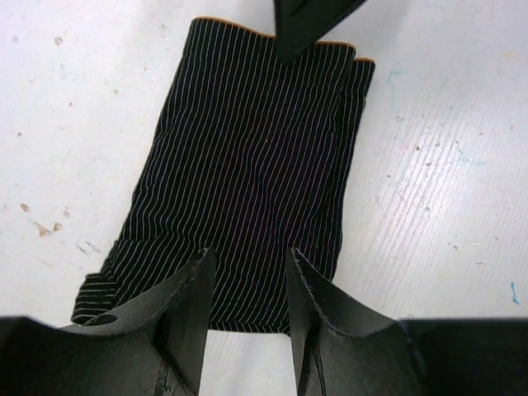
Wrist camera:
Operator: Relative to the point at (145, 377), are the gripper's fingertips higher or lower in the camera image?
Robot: higher
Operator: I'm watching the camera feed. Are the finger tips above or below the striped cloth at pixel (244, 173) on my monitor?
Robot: below
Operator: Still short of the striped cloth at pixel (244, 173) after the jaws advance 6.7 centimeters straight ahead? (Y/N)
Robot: Y
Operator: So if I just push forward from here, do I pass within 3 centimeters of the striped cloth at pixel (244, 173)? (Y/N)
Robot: N
